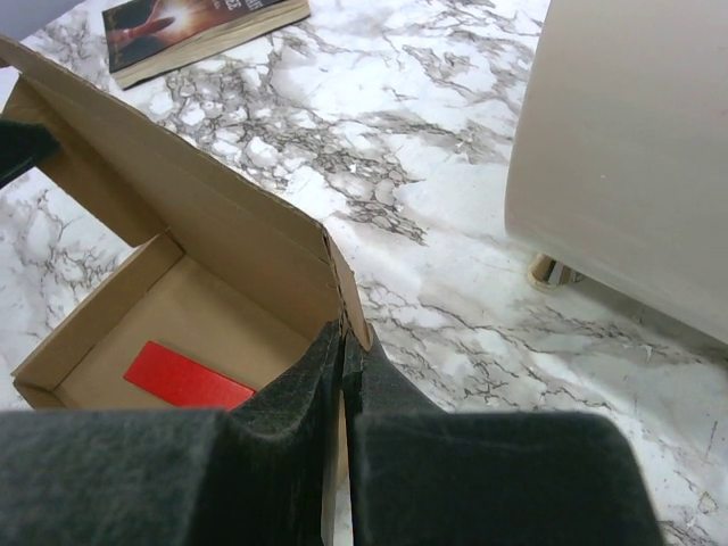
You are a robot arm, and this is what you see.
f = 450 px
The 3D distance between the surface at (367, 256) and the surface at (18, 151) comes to 8.0 in.
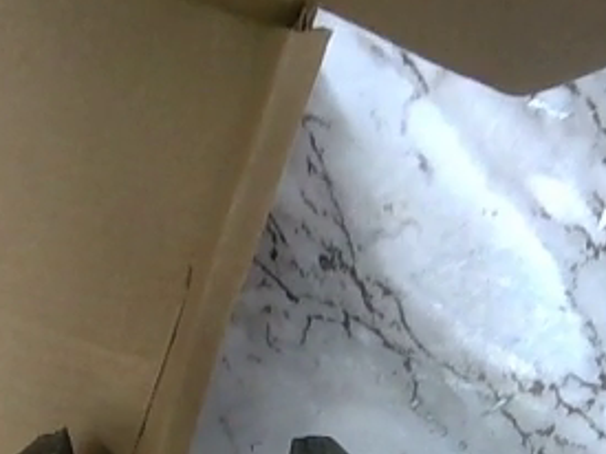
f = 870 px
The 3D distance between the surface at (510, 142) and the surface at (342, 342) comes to 1.8 in.
